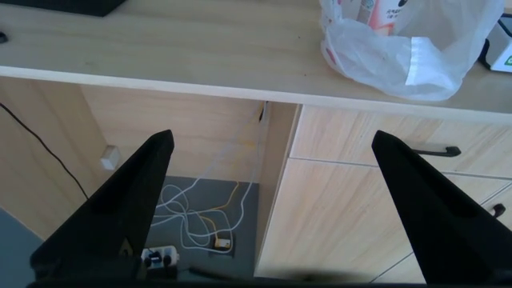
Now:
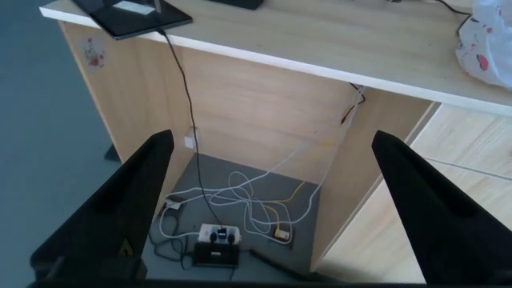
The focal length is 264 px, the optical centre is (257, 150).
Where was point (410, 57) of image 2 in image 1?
[273, 54]
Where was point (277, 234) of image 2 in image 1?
[217, 244]
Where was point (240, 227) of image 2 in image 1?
[176, 245]
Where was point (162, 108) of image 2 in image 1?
[53, 135]
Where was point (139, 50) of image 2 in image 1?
out of view
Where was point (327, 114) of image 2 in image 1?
[243, 114]
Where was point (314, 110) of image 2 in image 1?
[228, 112]
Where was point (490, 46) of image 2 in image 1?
[330, 39]
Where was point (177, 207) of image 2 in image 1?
hidden
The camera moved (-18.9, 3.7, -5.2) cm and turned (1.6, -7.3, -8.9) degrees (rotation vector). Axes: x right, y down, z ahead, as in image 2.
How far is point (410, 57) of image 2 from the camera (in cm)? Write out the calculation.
Same point in image 1: (273, 54)
Lens distortion: small
Corrected for the turn = (273, 54) rotated by (-1.6, 7.3, 8.9) degrees = (321, 67)
Parallax in x = 321 - 410 = -89 px
Pixels from centre = 321 - 257 = 64 px
Depth = (focal length * move right - pixels from centre * move ahead) / parallax = (264 * (-18.9) - 64 * (-5.2)) / (-89) = (-4989.6 - (-332.8)) / (-89) = -4656.8 / (-89) = 52.3 cm
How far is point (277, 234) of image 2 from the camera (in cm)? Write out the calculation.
Same point in image 1: (217, 244)
Lens distortion: small
Corrected for the turn = (217, 244) rotated by (-1.6, 7.3, 8.9) degrees = (236, 246)
Parallax in x = 236 - 277 = -41 px
Pixels from centre = 236 - 257 = -21 px
Depth = (focal length * move right - pixels from centre * move ahead) / parallax = (264 * (-18.9) - (-21) * (-5.2)) / (-41) = (-4989.6 - 109.2) / (-41) = -5098.8 / (-41) = 124.4 cm
